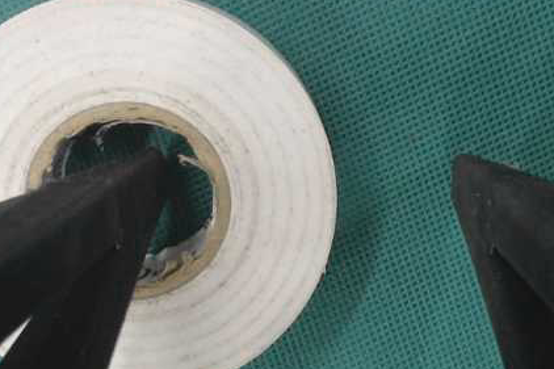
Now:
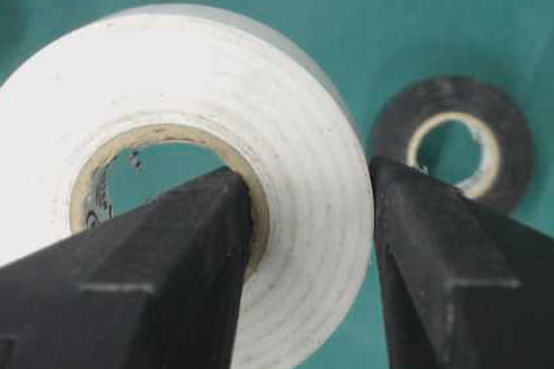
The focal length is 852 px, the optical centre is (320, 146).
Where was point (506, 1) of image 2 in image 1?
out of view
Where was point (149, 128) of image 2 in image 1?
moved
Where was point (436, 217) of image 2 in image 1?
on the gripper
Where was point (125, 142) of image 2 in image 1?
moved
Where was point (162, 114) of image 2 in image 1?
moved
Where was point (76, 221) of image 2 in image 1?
moved
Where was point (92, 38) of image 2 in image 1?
moved
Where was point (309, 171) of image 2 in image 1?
moved
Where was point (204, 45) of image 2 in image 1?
moved
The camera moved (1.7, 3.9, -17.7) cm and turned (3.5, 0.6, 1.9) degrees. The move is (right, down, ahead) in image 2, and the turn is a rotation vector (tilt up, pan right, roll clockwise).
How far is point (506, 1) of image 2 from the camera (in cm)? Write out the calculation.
Match in image 1: out of view, so can't triangulate
Estimated depth ≈ 34.3 cm
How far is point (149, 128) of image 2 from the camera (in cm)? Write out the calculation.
Match in image 1: it moved, so can't triangulate
Estimated depth ≈ 14.9 cm
